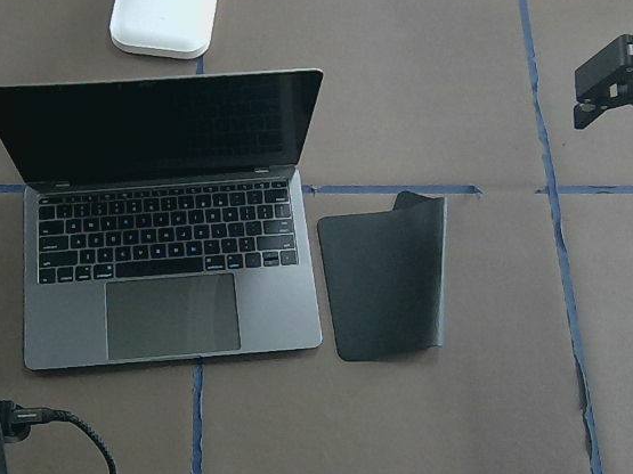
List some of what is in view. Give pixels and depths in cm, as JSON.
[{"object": "grey laptop", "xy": [194, 191], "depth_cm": 88.9}]
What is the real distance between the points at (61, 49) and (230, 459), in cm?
53.2
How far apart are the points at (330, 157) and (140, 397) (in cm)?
34.6
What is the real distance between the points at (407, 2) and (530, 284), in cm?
38.6
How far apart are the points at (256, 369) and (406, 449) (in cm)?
17.0
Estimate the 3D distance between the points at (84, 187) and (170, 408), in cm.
26.8
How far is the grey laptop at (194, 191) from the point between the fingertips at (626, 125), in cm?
43.0
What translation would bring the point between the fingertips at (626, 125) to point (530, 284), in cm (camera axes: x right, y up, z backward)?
-1.7, -13.7, -16.7
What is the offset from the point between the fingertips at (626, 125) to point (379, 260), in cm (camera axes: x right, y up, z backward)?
-18.0, -11.2, -17.2
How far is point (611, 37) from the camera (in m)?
0.979
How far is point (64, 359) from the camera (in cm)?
82.3
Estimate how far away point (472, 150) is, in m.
0.918
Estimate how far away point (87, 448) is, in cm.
78.7
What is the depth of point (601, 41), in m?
0.977
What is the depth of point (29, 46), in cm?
96.7
